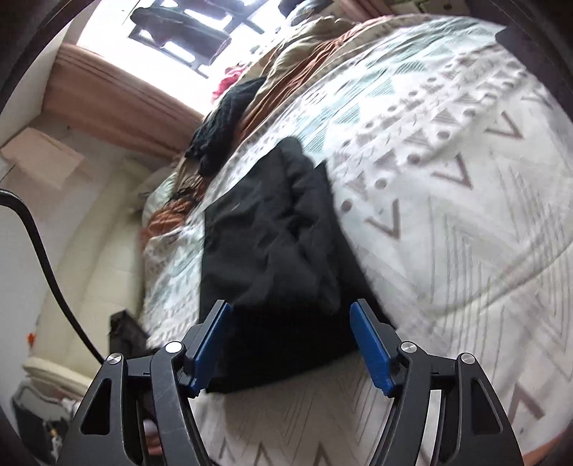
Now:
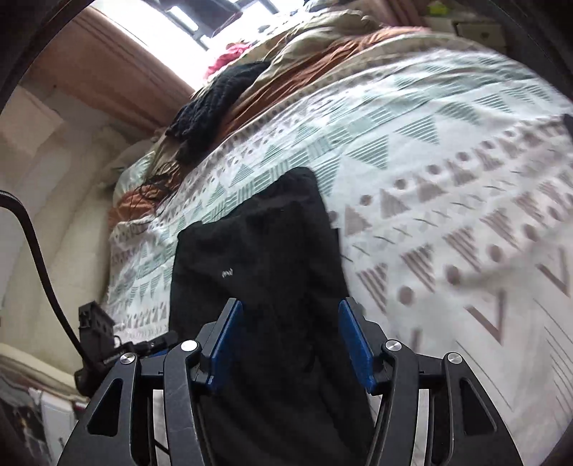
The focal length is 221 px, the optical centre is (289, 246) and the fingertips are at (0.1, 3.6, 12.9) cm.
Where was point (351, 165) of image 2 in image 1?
[334, 128]
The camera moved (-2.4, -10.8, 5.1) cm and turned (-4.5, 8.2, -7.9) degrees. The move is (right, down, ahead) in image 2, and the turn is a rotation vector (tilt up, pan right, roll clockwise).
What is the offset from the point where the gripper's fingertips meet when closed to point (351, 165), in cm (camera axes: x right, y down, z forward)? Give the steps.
In image 1: (334, 128)
Lens distortion: too large to triangulate
Estimated depth ≈ 27.4 cm
Right of the camera ≈ 8.2 cm
Down from the camera ≈ -11.0 cm
Offset = (right, down, depth) - fingertips = (8.2, -11.0, 27.4) - (0.1, 3.6, 12.9) = (8.1, -14.6, 14.5) cm
If I closed now, would that point be between the fingertips? no
